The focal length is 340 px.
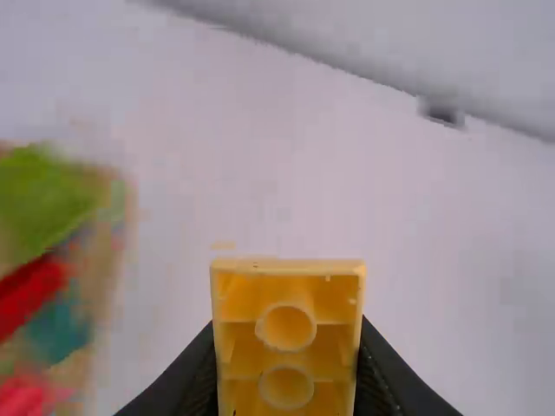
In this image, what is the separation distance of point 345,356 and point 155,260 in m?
0.24

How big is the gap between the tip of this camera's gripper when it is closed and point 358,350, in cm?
2.6

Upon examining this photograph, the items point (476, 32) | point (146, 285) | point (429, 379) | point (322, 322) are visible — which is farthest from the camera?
point (476, 32)

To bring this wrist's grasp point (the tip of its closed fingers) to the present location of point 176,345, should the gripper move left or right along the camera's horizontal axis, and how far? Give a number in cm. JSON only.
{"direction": "left", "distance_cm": 8.8}

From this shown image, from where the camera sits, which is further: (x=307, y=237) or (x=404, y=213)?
(x=404, y=213)

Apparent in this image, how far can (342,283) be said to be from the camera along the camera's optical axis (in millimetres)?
75

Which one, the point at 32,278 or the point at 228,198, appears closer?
the point at 32,278

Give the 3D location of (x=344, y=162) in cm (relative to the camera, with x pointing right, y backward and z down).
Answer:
(6.7, -37.9, -5.5)

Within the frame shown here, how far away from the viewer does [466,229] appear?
1.354 ft

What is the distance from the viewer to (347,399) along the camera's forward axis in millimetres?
79

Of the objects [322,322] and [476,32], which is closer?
[322,322]

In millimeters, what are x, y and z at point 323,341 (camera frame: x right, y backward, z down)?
(9, -77, 30)

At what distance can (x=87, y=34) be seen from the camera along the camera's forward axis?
1.049 feet

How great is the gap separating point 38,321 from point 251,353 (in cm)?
22.3

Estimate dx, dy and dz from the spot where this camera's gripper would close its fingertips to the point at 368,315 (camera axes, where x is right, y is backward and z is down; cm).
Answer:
(8.3, -24.2, 6.9)

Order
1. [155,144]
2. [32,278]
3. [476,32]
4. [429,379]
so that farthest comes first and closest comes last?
[476,32], [429,379], [155,144], [32,278]

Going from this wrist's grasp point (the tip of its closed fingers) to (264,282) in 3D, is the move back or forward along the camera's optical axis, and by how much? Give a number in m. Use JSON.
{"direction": "back", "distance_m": 0.019}

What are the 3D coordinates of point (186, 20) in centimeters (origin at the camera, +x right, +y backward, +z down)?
(-10.7, -36.2, -20.6)

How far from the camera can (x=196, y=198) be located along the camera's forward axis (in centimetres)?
31.1

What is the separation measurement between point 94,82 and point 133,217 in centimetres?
13.4

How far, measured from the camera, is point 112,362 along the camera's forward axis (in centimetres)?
25.4

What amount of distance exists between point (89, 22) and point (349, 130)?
0.940ft

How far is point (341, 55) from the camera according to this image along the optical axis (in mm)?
421

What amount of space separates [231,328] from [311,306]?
1.9cm

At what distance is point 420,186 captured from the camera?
1.333 ft

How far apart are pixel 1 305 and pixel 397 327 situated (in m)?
0.33

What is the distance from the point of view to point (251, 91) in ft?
1.19
